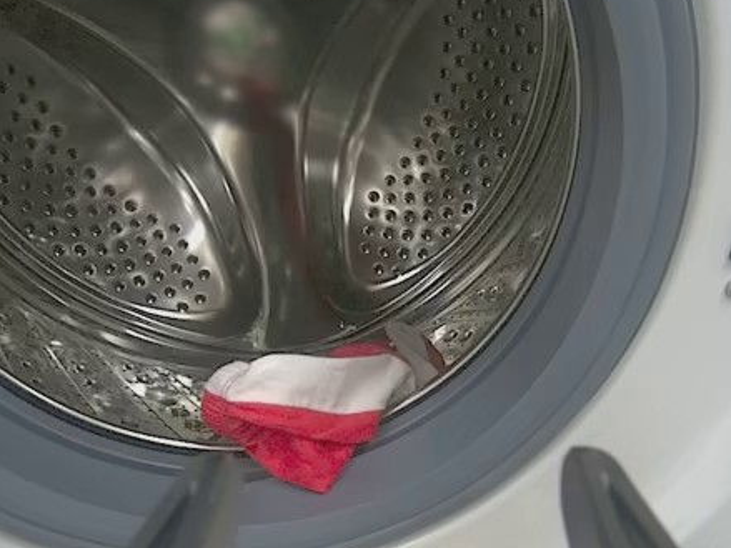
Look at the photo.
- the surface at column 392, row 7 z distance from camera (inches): 23.7
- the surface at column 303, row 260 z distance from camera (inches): 26.5
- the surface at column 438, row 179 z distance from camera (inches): 26.2
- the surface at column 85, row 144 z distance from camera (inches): 25.4
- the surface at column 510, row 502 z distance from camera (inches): 13.9
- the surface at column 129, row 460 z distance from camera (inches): 15.0
